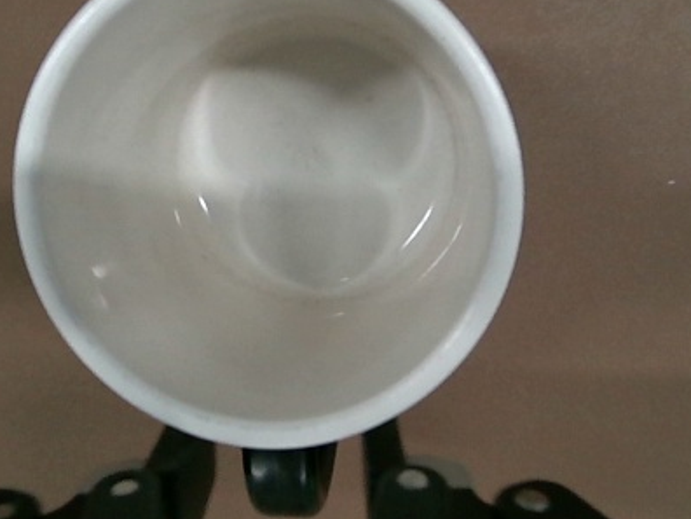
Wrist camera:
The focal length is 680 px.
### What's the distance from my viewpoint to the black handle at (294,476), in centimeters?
13.8

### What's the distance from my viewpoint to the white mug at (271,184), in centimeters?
20.0

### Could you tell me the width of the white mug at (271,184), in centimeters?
9.1

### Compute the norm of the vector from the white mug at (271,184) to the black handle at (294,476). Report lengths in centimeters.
8.6

